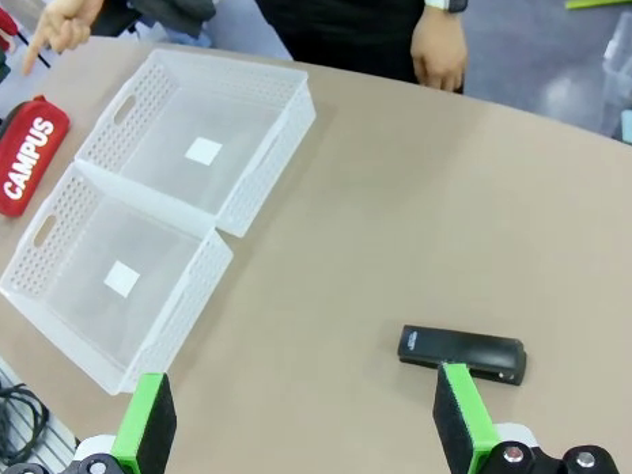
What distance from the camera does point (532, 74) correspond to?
1648 millimetres

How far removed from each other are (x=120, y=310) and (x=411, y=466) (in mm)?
400

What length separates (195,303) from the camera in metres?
0.539

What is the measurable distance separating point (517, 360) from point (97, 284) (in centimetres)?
52.6

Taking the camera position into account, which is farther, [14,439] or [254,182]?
[14,439]

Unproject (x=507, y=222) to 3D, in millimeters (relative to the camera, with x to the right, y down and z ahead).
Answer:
(202, -16, 494)

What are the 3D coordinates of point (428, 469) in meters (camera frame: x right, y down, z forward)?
(0.106, 0.214, 0.414)

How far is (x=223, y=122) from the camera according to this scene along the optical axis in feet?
2.219

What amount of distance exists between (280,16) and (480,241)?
0.494m

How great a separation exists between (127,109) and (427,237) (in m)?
0.503

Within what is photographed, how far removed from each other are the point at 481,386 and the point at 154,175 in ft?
1.682

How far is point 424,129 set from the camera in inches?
22.55

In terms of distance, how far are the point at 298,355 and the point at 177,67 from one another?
46.7 centimetres

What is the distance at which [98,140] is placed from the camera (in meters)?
0.661

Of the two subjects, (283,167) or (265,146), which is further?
(283,167)

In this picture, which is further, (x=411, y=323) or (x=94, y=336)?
(x=94, y=336)

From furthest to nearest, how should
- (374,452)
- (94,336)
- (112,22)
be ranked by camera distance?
1. (112,22)
2. (94,336)
3. (374,452)

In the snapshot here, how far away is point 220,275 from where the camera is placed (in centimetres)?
56.9

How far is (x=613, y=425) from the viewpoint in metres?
0.376

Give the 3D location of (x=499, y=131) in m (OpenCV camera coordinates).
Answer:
(0.214, -0.123, 0.542)

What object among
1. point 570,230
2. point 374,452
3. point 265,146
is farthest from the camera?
point 265,146

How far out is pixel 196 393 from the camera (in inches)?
20.39

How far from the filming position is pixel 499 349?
38.9cm
